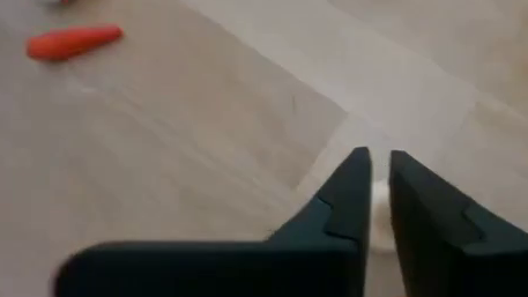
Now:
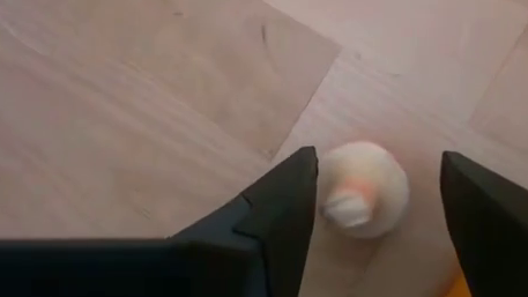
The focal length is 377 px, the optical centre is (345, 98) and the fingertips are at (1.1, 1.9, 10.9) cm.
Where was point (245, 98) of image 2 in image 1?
[278, 146]
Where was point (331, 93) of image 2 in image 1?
[337, 144]
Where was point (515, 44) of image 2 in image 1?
[468, 114]
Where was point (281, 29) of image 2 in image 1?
[306, 99]
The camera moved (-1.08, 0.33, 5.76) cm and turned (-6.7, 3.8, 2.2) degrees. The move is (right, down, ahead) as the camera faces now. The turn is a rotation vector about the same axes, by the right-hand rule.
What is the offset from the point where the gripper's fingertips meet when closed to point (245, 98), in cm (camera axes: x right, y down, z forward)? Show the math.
Match in image 1: (278, 146)
Lens distortion: small
Corrected for the turn = (278, 146) rotated by (6.7, -3.8, -2.2) degrees = (254, 105)
Parallax in x = 254 - 245 = 9 px, too small to triangulate
Estimated depth ≈ 13.5 cm
Right of the camera = (x - centre x) * depth / focal length = (245 - 345) * 13.5 / 377 = -3.6 cm
Down from the camera = (y - centre y) * depth / focal length = (98 - 98) * 13.5 / 377 = 0.0 cm
From the fingertips = (right, down, depth) - fingertips = (-3.6, 0.0, 13.5) - (1.1, 1.9, 10.9) = (-4.7, -1.9, 2.6) cm
Would the fingertips close on that exact spot? no
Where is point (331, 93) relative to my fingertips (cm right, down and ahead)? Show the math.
Match in image 1: (337, 144)
Lens distortion: small
Corrected for the turn = (337, 144) rotated by (6.7, -3.8, -2.2) degrees = (313, 101)
Parallax in x = 313 - 331 = -18 px
Pixels from centre = 313 - 345 = -32 px
Depth = (focal length * move right - pixels from centre * move ahead) / parallax = (377 * (-1.08) - (-32) * 5.76) / (-18) = (-407.16 - (-184.32)) / (-18) = -222.84 / (-18) = 12.4 cm
Right of the camera = (x - centre x) * depth / focal length = (331 - 345) * 12.4 / 377 = -0.5 cm
Down from the camera = (y - centre y) * depth / focal length = (93 - 98) * 12.4 / 377 = -0.2 cm
From the fingertips = (right, down, depth) - fingertips = (-0.5, -0.2, 12.4) - (1.1, 1.9, 10.9) = (-1.6, -2.1, 1.5) cm
Would the fingertips close on that exact spot? no
